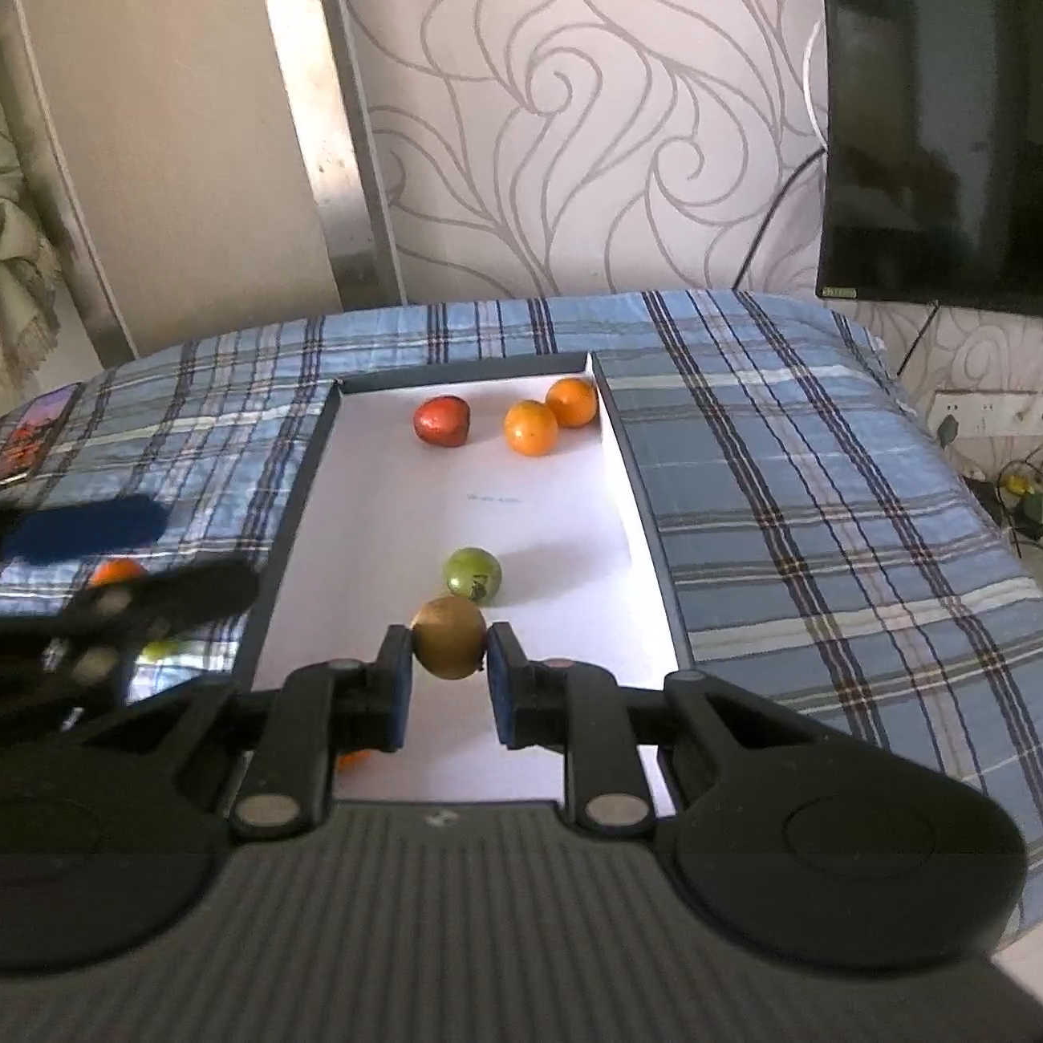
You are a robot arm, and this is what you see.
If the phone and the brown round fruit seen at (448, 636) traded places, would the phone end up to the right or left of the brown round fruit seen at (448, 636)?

right

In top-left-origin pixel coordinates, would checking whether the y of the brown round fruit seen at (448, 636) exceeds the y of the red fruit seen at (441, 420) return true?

yes

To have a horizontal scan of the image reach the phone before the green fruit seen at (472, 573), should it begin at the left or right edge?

left

